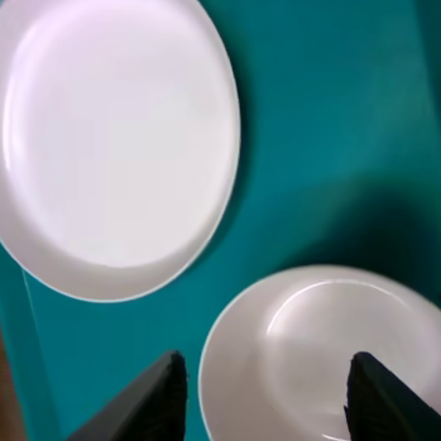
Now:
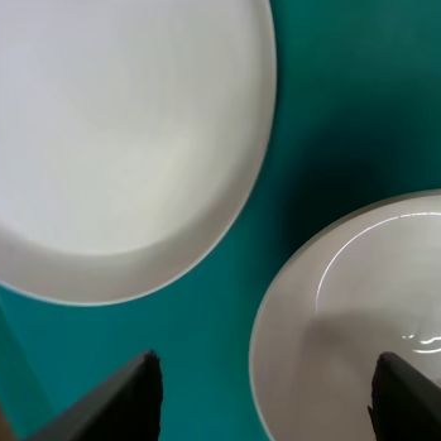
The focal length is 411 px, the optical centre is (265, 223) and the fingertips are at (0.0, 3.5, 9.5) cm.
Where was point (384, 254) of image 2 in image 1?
[321, 306]
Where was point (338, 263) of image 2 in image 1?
[287, 306]
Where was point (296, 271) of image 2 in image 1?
[250, 302]
